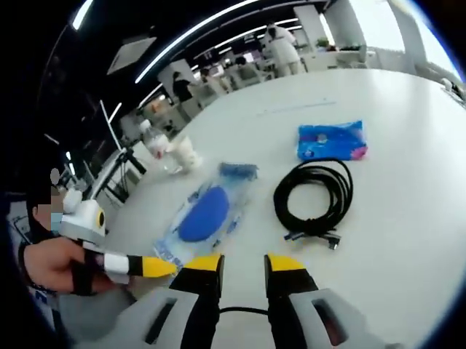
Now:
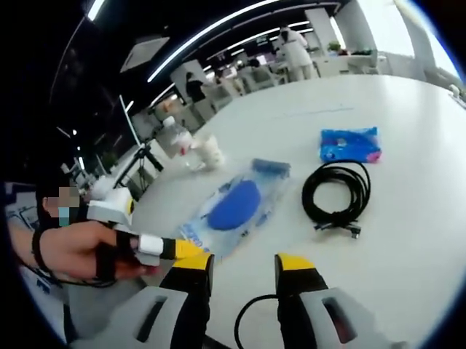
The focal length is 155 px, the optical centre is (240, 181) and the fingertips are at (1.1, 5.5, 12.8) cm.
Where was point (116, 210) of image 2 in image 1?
[82, 226]
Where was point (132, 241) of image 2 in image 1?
[98, 259]
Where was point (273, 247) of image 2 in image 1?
[244, 258]
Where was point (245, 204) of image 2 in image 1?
[213, 213]
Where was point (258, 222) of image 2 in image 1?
[229, 230]
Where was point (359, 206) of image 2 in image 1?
[340, 211]
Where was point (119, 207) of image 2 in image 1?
[85, 222]
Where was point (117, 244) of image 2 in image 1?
[85, 262]
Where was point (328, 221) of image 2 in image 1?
[302, 230]
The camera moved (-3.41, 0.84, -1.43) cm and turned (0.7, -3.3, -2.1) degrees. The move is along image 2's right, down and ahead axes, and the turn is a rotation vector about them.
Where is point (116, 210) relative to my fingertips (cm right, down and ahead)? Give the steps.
Match in image 1: (82, 226)
Lens distortion: too large to triangulate
Depth ≈ 15.7 cm
Right of the camera ≈ -16.8 cm
Down from the camera ≈ 3.9 cm
Offset = (right, down, depth) - fingertips = (-16.8, 3.9, 15.7) - (1.1, 5.5, 12.8) = (-17.9, -1.6, 2.9) cm
Is that point where the fingertips would close? no
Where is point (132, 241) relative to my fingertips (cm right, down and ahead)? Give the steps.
Match in image 1: (98, 259)
Lens distortion: too large to triangulate
Depth ≈ 14.7 cm
Right of the camera ≈ -13.4 cm
Down from the camera ≈ 7.4 cm
Offset = (right, down, depth) - fingertips = (-13.4, 7.4, 14.7) - (1.1, 5.5, 12.8) = (-14.5, 1.9, 1.9) cm
Is that point where the fingertips would close? no
